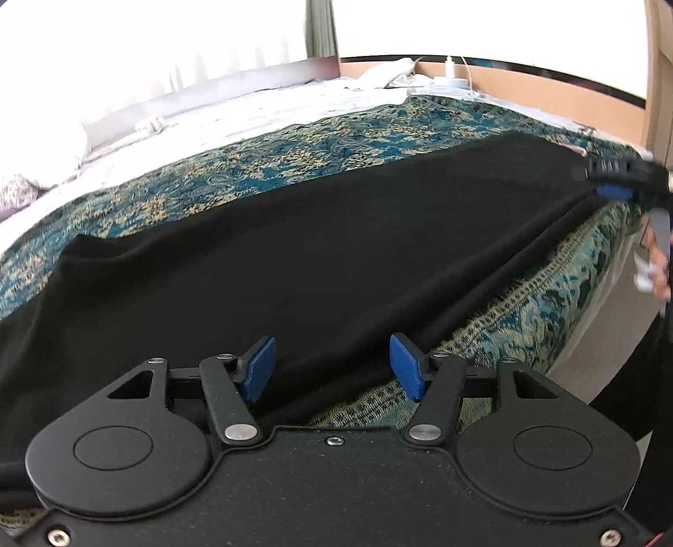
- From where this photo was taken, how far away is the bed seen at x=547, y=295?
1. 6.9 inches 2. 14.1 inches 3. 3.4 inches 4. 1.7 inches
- 1
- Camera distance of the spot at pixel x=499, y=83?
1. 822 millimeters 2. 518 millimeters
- 1
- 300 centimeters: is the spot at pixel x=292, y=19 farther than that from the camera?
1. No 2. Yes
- 1
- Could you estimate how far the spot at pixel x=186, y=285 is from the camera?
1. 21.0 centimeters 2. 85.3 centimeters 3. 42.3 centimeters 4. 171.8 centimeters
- 1
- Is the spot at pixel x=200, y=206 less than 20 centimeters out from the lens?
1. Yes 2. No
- 2
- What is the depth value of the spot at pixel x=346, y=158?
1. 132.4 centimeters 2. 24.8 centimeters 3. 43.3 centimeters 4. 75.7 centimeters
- 3
